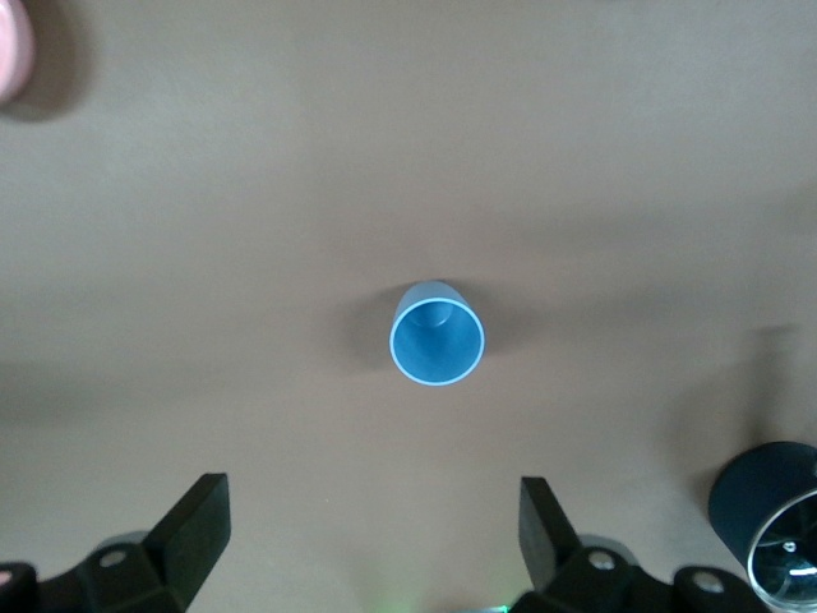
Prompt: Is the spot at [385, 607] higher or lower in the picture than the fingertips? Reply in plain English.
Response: The spot at [385, 607] is lower in the picture.

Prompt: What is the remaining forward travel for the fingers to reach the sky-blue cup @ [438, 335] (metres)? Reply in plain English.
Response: Counting only the direction the gripper points, the sky-blue cup @ [438, 335] is ahead of the jaw tips by 0.335 metres.

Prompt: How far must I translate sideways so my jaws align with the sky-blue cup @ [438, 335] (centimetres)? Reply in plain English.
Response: Relative to the jaws, the side-to-side position of the sky-blue cup @ [438, 335] is 4.1 centimetres right.

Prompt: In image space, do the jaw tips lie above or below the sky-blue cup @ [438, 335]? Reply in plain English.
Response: The jaw tips appear below the sky-blue cup @ [438, 335] in the photo.

